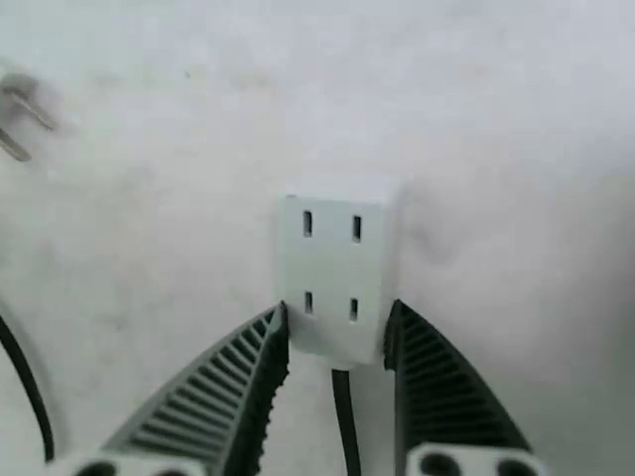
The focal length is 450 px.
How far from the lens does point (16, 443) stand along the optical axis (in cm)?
16.7

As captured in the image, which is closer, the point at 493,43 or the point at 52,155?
the point at 493,43

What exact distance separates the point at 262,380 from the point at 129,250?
0.207ft

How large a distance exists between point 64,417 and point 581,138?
18.4 cm

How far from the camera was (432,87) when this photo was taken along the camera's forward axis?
111 millimetres

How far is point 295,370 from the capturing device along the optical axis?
141 mm

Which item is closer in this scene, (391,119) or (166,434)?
(166,434)

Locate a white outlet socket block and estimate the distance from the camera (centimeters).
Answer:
[333,258], 11.7 centimeters

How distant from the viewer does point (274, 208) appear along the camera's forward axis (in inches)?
4.99

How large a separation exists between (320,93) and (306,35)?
1.4 centimetres

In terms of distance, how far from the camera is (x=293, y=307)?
12.6cm

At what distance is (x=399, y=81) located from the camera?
0.366 ft

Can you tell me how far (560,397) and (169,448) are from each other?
4.48 inches

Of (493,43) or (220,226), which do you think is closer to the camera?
(493,43)

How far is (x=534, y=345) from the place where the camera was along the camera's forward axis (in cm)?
13.2

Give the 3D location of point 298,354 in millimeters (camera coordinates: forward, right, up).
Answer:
(140, -3, -38)

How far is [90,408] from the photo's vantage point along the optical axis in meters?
0.157

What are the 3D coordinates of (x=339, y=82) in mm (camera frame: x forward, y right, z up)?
(113, 8, 38)
